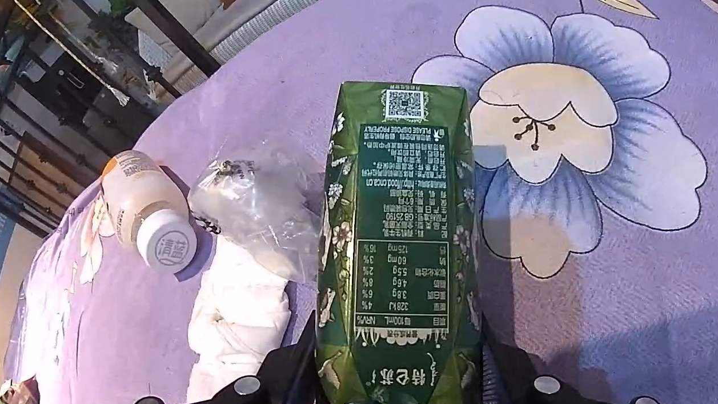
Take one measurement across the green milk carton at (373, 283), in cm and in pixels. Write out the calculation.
True span ~ 4.1 cm
Edges: (317, 285), (475, 282)
Span in pixels = sqrt((475 - 317)**2 + (285 - 282)**2) = 158 px
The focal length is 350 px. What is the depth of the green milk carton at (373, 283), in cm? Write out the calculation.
Depth = focal length * true span / span in pixels = 350 * 4.1 / 158 = 9.1 cm
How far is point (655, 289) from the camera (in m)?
0.093
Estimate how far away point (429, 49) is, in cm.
16.6
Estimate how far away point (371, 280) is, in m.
0.087
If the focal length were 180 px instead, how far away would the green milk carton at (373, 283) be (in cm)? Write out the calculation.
Depth = focal length * true span / span in pixels = 180 * 4.1 / 158 = 4.7 cm
